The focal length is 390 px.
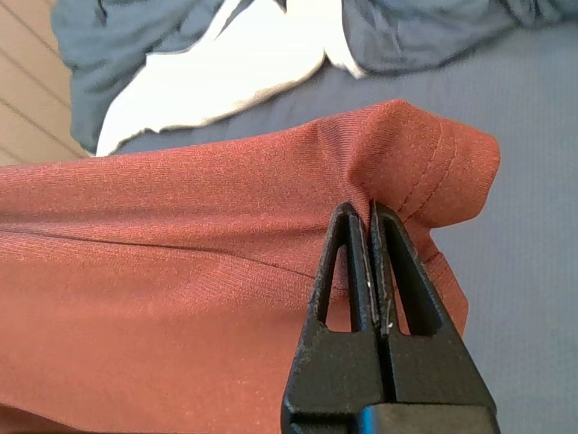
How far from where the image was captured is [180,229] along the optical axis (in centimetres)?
15.9

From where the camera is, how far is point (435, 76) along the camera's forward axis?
50.6 centimetres

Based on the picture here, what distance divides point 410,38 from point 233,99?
0.274 metres

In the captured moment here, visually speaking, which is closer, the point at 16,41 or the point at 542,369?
the point at 542,369

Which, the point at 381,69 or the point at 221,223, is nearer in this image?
the point at 221,223

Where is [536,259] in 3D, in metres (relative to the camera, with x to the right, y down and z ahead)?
(0.249, 0.043, 0.364)

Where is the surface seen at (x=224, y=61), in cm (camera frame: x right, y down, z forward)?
(-9.6, -23.8, 60.2)

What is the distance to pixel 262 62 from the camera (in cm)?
58.6

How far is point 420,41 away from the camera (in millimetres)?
505

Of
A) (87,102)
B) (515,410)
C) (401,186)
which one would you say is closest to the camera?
(401,186)

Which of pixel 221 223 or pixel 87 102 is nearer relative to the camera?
pixel 221 223

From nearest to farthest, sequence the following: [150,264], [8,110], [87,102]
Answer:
[150,264] < [87,102] < [8,110]

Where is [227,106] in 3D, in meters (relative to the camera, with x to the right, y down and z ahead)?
(-0.094, -0.171, 0.612)

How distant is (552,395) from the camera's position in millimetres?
313

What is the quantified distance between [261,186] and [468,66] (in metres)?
0.470

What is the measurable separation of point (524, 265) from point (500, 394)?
12.7 centimetres

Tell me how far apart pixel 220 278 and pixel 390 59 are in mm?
470

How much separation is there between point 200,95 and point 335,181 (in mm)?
541

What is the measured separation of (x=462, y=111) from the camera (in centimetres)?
46.9

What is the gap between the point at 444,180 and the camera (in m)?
0.125

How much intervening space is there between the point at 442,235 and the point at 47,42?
1208 mm

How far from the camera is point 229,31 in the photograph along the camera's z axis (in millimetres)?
600

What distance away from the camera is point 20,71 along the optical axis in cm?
107.9
